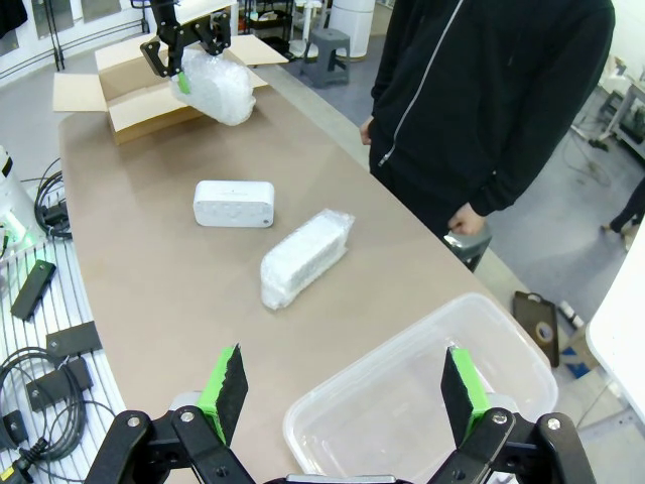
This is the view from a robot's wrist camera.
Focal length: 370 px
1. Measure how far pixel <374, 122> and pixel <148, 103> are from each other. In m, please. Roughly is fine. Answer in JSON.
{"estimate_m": 0.5}
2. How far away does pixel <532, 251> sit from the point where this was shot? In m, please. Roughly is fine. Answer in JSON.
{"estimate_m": 2.0}
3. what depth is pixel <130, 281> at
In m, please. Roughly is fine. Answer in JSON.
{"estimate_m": 0.5}
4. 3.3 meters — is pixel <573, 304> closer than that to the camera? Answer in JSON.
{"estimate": true}
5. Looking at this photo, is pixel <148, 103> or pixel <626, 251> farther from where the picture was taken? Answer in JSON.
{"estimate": "pixel <626, 251>"}
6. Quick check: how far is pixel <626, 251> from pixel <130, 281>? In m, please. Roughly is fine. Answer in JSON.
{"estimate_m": 3.1}
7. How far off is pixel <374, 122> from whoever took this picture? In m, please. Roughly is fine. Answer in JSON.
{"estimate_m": 0.9}
